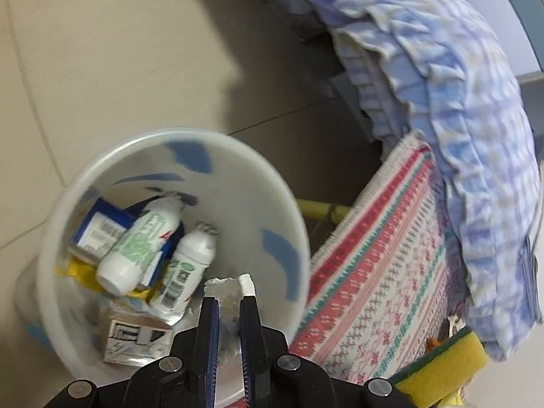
[INFO] the yellow sponge at pixel x=442, y=371 distance to camera: 136mm
[INFO] spatial distance the patterned cushion at pixel x=386, y=280 to the white bottle at pixel x=119, y=271: 254mm
[INFO] width (the white bottle at pixel x=119, y=271): 34mm
[INFO] line length the white bin at pixel x=228, y=187 to the yellow sponge at pixel x=442, y=371: 210mm
